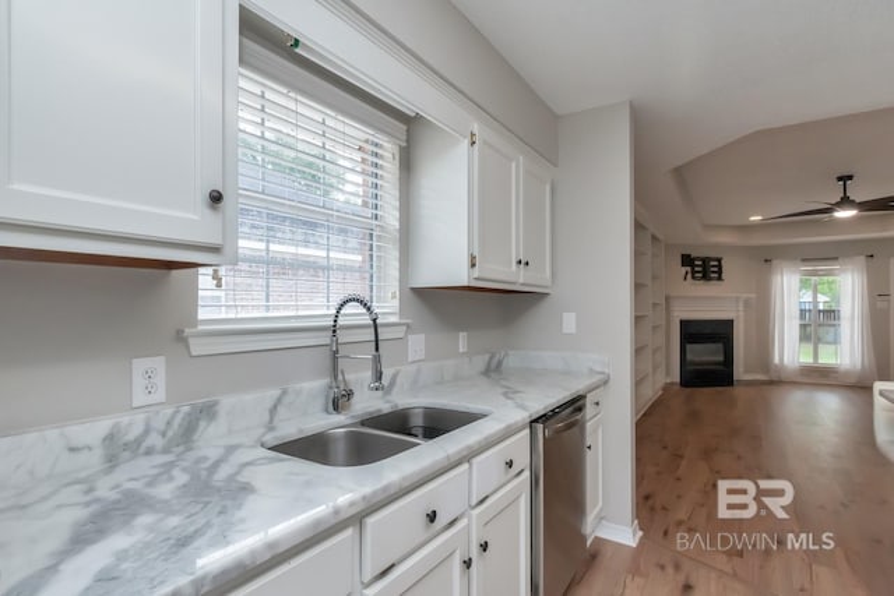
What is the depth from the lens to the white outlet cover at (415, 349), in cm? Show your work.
Edge pixels: (415, 334), (415, 361)
Real size across the line of sight: about 12.8 cm
Apparent size = 361 - 334 = 27 px
Focal length: about 460 px
Distance = focal length * real size / apparent size = 460 * 12.8 / 27 = 218.1 cm
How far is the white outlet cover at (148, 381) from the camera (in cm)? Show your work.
Edge pixels: (148, 357), (148, 406)
Real size across the line of sight: about 12.5 cm
Apparent size = 406 - 357 = 49 px
Distance = focal length * real size / apparent size = 460 * 12.5 / 49 = 117.3 cm
